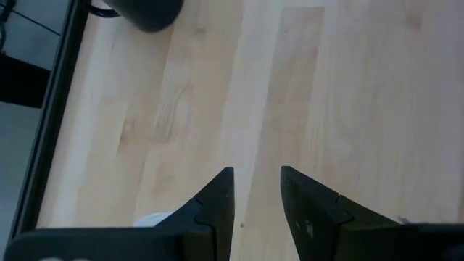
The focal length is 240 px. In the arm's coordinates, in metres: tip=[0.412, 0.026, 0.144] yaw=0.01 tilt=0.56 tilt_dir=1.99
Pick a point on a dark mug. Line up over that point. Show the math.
Dark mug: pixel (152, 14)
Spot straight below the gripper: (278, 172)
Error right in the image ~ -0.143 m
Error up in the image ~ 0.193 m
Image right, in the arm's axes = (cos(yaw), sin(yaw)) = (cos(0.01), sin(0.01)) = (1.000, 0.010)
Image up, in the arm's axes = (-sin(yaw), cos(yaw)) = (-0.010, 1.000)
Move = error right * image right + error up * image up = -0.143 * (1.000, 0.010) + 0.193 * (-0.010, 1.000) = (-0.145, 0.192) m
Goal = tip + move = (0.412, 0.026) + (-0.145, 0.192) = (0.267, 0.218) m
Distance to move = sqrt((-0.145)**2 + 0.192**2) = 0.241 m
Lined up before the move (within 0.02 m)? 0.241 >= 0.02, so no
